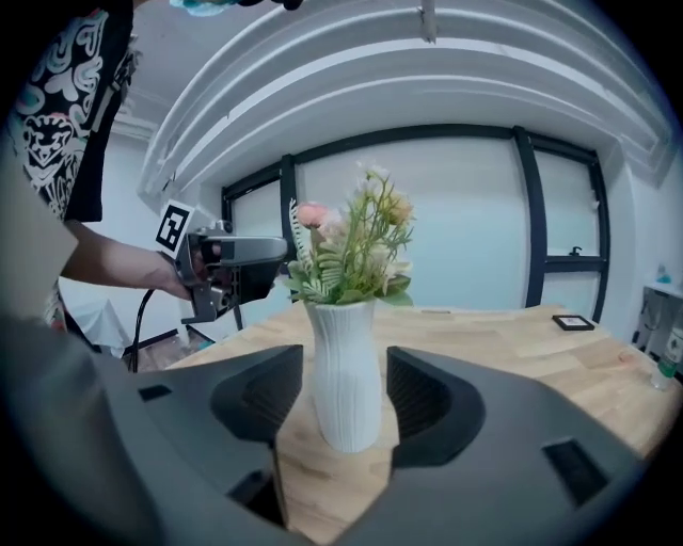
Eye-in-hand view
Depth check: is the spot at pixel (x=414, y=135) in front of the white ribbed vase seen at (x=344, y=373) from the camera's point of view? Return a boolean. False
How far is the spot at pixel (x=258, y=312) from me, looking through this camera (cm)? About 153.4 centimeters.
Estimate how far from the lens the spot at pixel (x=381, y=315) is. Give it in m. About 0.652 meters.
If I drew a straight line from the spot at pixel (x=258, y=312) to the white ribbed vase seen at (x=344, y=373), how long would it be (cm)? About 167.3 centimeters.
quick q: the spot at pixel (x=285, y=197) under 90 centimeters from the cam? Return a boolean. False
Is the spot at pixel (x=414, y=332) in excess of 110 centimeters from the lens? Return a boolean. False
